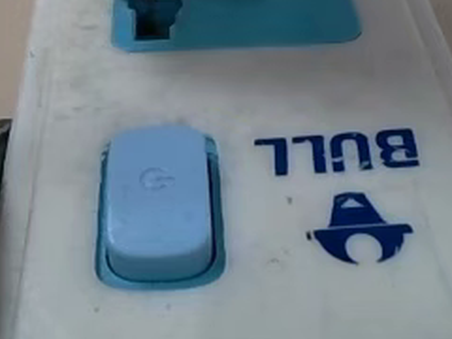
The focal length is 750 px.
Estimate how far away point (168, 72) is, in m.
0.089
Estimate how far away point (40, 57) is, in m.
0.093
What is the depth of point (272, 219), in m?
0.074
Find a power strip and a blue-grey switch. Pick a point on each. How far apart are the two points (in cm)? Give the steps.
Power strip: at (381, 298), depth ≈ 6.8 cm
Blue-grey switch: at (159, 172), depth ≈ 7.6 cm
Offset across the image ≈ 2.3 cm
Depth offset = 7.6 − 6.8 = 0.8 cm
Distance = √(offset across the image² + depth offset²) = √(2.3² + 0.8²) = 2.4 cm
